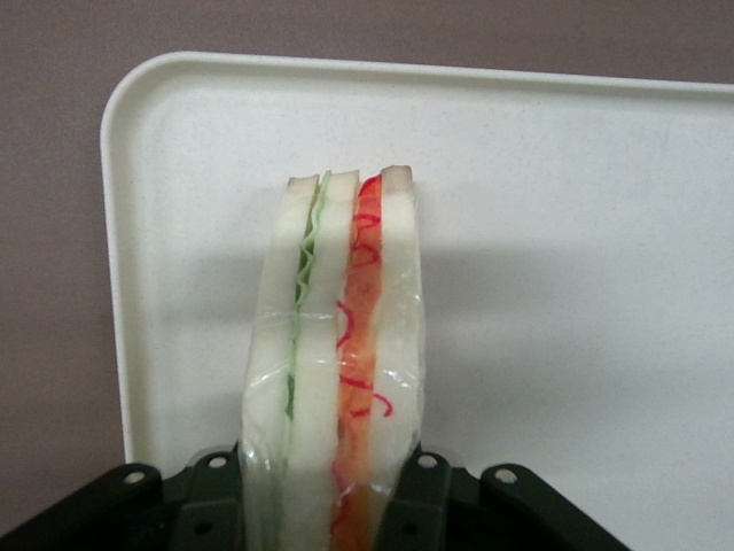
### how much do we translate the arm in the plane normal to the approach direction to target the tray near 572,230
right by 4.1 in, up by 2.7 in

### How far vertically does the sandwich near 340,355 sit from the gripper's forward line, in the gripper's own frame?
up by 1.6 in

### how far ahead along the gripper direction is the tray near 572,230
1.9 in

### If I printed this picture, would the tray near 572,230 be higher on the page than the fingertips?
yes

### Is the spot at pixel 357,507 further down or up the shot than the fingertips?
down

